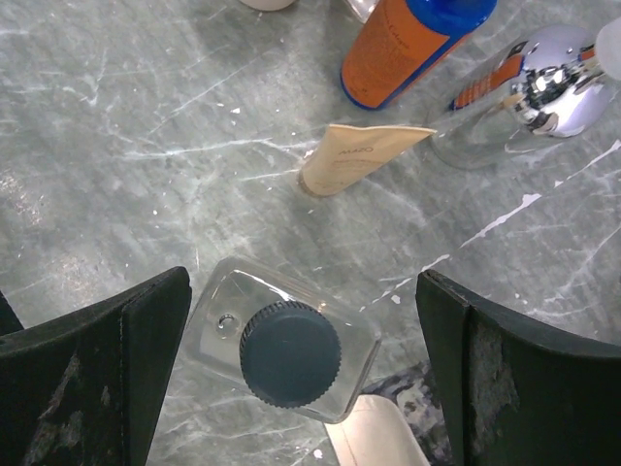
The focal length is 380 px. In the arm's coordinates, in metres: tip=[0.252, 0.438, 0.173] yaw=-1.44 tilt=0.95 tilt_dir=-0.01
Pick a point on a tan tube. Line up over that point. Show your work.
Tan tube: at (359, 160)
Where the gripper would land: (275, 262)
Error right in the image ≈ 0.038 m
Error up in the image ≈ 0.060 m
Image right, in the arm's axes = (cos(yaw), sin(yaw)) = (cos(-1.44), sin(-1.44)) = (0.130, -0.991)
Image up, in the arm's axes = (-sin(yaw), cos(yaw)) = (0.991, 0.130)
Move = error right × image right + error up × image up = 0.038 × (0.130, -0.991) + 0.060 × (0.991, 0.130) = (0.064, -0.030) m
Target = tip + move = (0.252, 0.438) + (0.064, -0.030) = (0.316, 0.408) m
Length of the move = √(0.064² + (-0.030)²) = 0.071 m
Already lined up (within 0.02 m)? 0.071 ≥ 0.02, so no
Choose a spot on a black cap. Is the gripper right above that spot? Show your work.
Black cap: at (289, 354)
Where the gripper would land: (275, 262)
Error right in the image ≈ -0.010 m, after correcting for the viewing angle (in raw pixels, the point is right of the landing spot)
Error up in the image ≈ -0.026 m
Image right, in the arm's axes = (cos(yaw), sin(yaw)) = (cos(-1.44), sin(-1.44)) = (0.130, -0.991)
Image up, in the arm's axes = (-sin(yaw), cos(yaw)) = (0.991, 0.130)
Move = error right × image right + error up × image up = -0.010 × (0.130, -0.991) + (-0.026) × (0.991, 0.130) = (-0.027, 0.007) m
Target = tip + move = (0.252, 0.438) + (-0.027, 0.007) = (0.225, 0.445) m
Length of the move = √((-0.027)² + 0.007²) = 0.028 m
Lined up (within 0.02 m)? 0.028 ≥ 0.02, so no
